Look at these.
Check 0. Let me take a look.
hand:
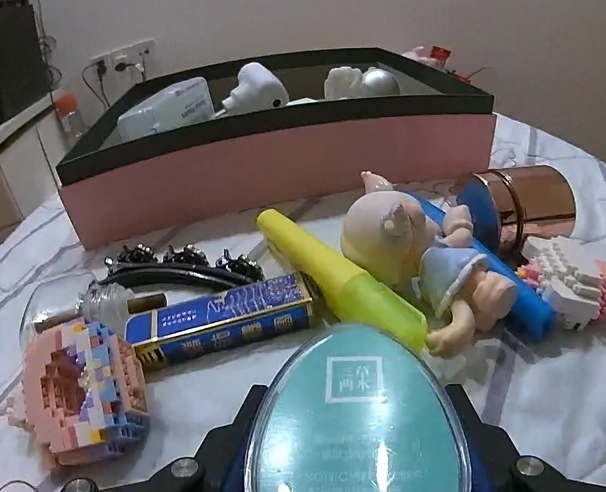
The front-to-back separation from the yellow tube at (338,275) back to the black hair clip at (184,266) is 3.6 centimetres.
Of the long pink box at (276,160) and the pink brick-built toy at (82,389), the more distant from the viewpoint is the long pink box.
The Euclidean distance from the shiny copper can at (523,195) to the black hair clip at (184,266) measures 16.2 centimetres.
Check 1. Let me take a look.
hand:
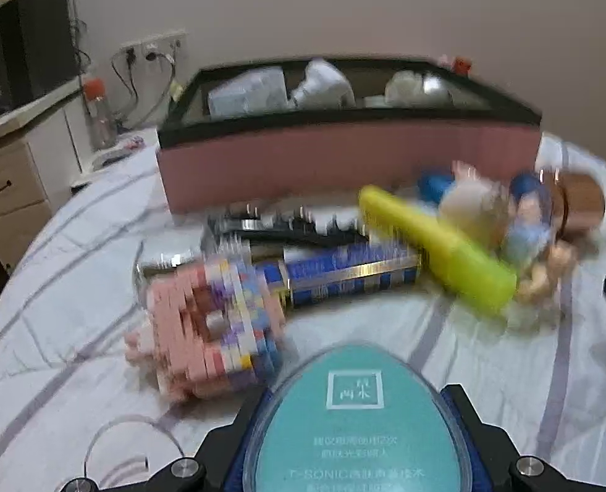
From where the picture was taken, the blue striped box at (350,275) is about 16.9 centimetres away.
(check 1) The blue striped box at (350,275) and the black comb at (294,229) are 4.9 centimetres apart.
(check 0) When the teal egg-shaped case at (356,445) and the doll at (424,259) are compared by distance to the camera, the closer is the teal egg-shaped case.
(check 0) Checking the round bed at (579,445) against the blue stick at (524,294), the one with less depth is the round bed.
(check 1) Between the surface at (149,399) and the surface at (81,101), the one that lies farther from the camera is the surface at (81,101).
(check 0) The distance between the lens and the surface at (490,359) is 12.6 centimetres.
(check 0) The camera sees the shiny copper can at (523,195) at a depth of 15.3 centimetres.
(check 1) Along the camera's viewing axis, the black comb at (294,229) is 20.4 centimetres out.
